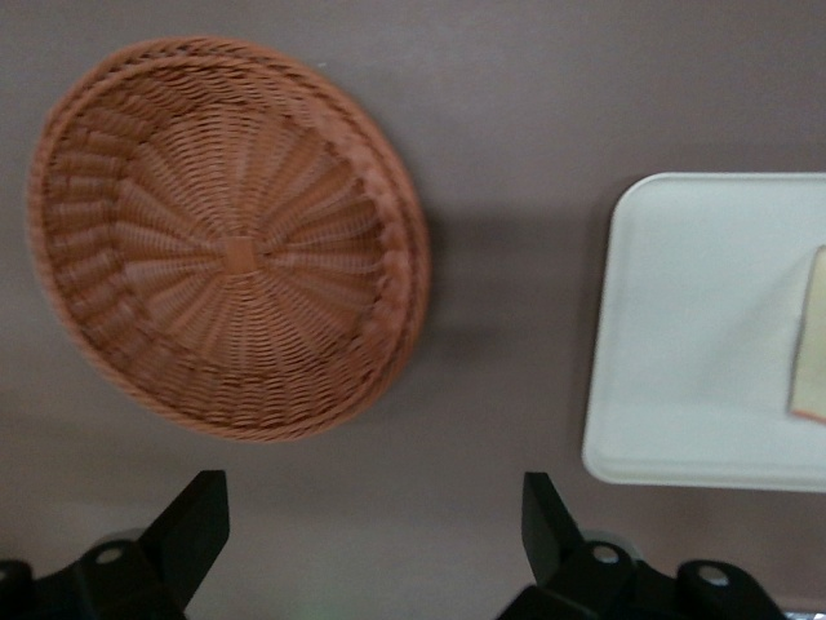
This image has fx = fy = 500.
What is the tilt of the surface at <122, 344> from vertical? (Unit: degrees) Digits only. 29
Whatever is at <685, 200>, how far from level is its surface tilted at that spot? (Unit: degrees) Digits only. 0
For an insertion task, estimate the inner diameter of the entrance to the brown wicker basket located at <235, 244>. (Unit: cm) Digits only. 27.4
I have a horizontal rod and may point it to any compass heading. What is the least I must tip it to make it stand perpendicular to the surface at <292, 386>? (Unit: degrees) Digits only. 38
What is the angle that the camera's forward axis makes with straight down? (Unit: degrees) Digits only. 21
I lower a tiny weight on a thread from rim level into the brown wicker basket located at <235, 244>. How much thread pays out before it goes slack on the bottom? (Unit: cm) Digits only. 4.5
